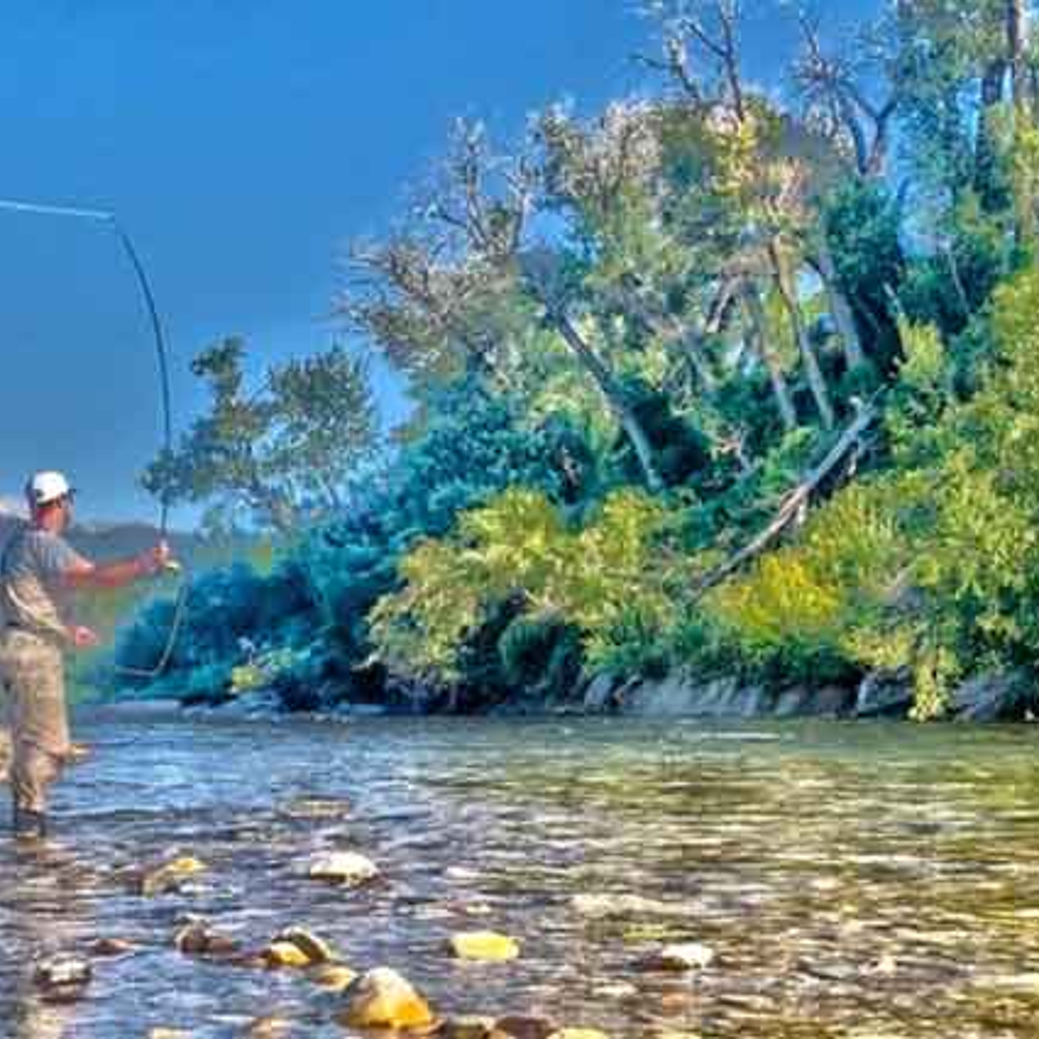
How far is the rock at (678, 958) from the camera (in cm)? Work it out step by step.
Edges: (649, 956), (715, 956)
Actual span ≈ 19.9 cm
Span in pixels = 715 - 649 = 66 px
Focal length ≈ 1840 px
Depth = focal length × actual span / span in pixels = 1840 × 19.9 / 66 = 554.8 cm
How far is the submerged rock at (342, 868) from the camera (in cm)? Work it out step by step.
Edges: (308, 861), (380, 874)
Actual span ≈ 31.3 cm
Span in pixels = √((380 - 308)² + (874 - 861)²) = 73 px
Depth = focal length × actual span / span in pixels = 1840 × 31.3 / 73 = 788.9 cm
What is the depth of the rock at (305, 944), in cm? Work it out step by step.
Edges: (282, 929), (334, 961)
Actual span ≈ 19.2 cm
Span in pixels = √((334 - 282)² + (961 - 929)²) = 61 px
Depth = focal length × actual span / span in pixels = 1840 × 19.2 / 61 = 579.1 cm
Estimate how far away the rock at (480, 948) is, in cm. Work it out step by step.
Edges: (448, 946), (521, 946)
Actual span ≈ 23.3 cm
Span in pixels = 521 - 448 = 73 px
Depth = focal length × actual span / span in pixels = 1840 × 23.3 / 73 = 587.3 cm
